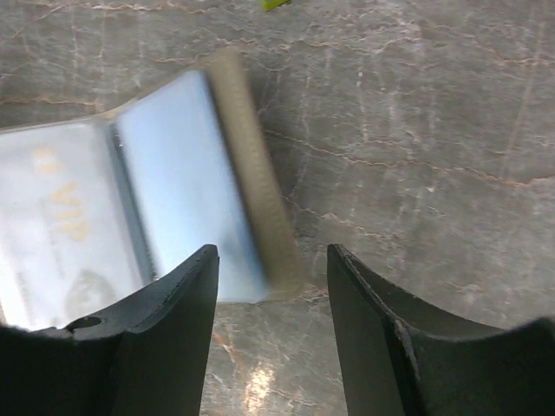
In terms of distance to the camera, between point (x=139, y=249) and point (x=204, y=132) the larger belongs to point (x=139, y=249).
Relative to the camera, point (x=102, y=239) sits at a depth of 0.178 meters.
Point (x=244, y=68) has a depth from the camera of 0.188 meters.
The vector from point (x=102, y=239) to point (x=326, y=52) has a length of 0.144 meters.
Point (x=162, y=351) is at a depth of 0.075 meters.
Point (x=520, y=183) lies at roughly 0.196 meters from the camera.
